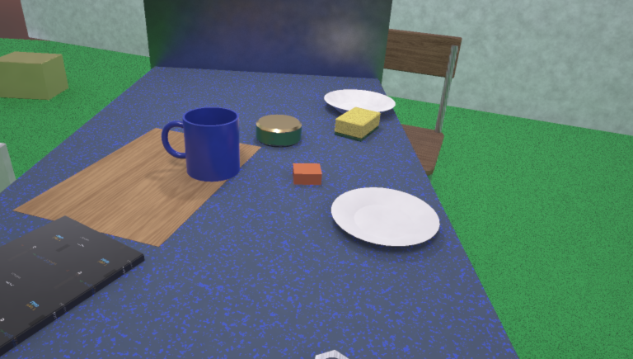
nearest pick (the surface at <204, 167>, the sponge located at <357, 124>): The surface at <204, 167>
camera depth of the surface at <555, 227>: 2166mm
the surface at <385, 101> camera range: 1038mm
distance the can located at <278, 130> to the surface at <204, 167>: 174mm
depth to the surface at <12, 312>: 421mm
measured depth of the surface at <159, 36>: 1210mm
the plate located at <385, 216> camera distance: 623mm
more remote of the can located at <278, 130> and the surface at <179, 70>: The surface at <179, 70>
